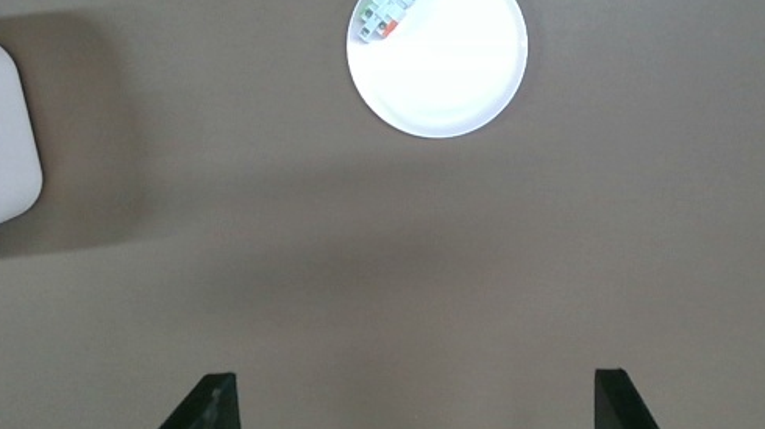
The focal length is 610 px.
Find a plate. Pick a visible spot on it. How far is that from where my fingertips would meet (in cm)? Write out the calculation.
Where the fingertips would meet: pixel (416, 383), depth: about 16.4 cm
Plate: pixel (447, 70), depth: about 63.5 cm
Forward = object depth - fingertip depth = 63.5 - 16.4 = 47.1 cm
Right of the fingertips: about 0.1 cm
Down from the fingertips: about -15.7 cm
Total distance = sqrt(forward^2 + right^2 + down^2) = sqrt(47.1^2 + 0.1^2 + (-15.7)^2) = 49.6 cm
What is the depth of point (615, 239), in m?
0.664
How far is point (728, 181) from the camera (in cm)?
65.1
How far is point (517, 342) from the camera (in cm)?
68.5
